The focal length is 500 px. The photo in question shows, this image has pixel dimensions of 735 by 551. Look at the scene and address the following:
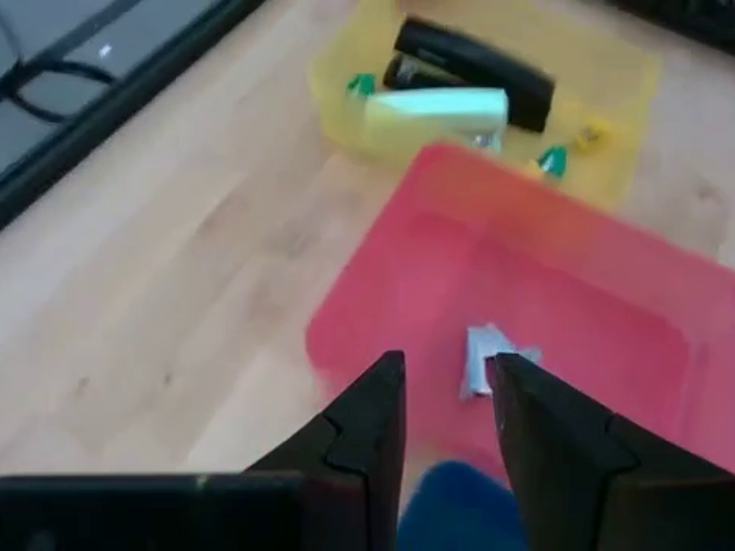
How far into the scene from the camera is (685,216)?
417 mm

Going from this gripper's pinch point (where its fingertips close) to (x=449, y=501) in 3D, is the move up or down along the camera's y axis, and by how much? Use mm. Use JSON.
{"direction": "down", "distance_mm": 111}

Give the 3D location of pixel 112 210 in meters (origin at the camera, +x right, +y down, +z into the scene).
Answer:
(-0.189, -0.048, 0.380)

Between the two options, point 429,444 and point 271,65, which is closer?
point 429,444

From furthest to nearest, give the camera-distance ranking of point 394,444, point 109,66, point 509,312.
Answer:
point 109,66 → point 509,312 → point 394,444

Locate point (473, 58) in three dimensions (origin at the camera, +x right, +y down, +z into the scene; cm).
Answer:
(9.0, -18.2, 41.1)

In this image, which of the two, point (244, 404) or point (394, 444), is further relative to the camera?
point (244, 404)

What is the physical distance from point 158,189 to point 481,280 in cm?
25.7

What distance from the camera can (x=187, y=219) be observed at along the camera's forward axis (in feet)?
1.25

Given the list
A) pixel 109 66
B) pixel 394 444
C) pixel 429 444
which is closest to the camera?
pixel 394 444

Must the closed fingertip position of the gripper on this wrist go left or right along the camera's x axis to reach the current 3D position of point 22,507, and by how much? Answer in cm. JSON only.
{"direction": "left", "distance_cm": 4.3}

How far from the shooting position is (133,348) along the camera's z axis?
0.33 m

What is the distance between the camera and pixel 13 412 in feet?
1.01

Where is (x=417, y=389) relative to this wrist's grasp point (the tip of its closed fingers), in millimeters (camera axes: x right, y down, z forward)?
(16, 56, 222)

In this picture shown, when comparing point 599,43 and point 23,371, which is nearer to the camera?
point 23,371

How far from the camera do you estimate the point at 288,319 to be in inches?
13.73

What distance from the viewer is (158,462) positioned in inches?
11.83

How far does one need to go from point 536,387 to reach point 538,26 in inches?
17.73

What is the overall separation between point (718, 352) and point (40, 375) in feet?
1.48

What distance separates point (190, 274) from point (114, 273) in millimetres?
52

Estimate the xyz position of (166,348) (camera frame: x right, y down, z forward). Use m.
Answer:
(-0.132, 0.048, 0.333)

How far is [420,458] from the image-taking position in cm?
31.1

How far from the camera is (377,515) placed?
0.227ft

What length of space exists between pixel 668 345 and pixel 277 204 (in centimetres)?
31.6

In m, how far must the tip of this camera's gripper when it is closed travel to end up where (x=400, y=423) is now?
0.03

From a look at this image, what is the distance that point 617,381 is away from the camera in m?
0.34

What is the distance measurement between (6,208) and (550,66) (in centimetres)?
46.1
